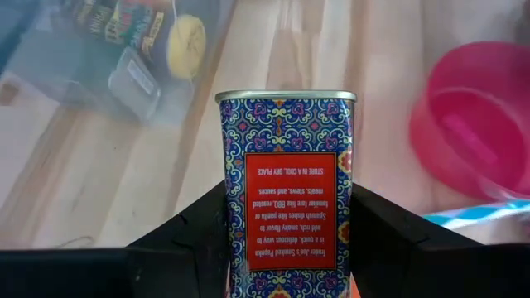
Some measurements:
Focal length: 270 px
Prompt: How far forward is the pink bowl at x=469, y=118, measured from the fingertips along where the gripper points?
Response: It's 120 mm.

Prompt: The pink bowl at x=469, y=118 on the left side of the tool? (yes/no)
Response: No.

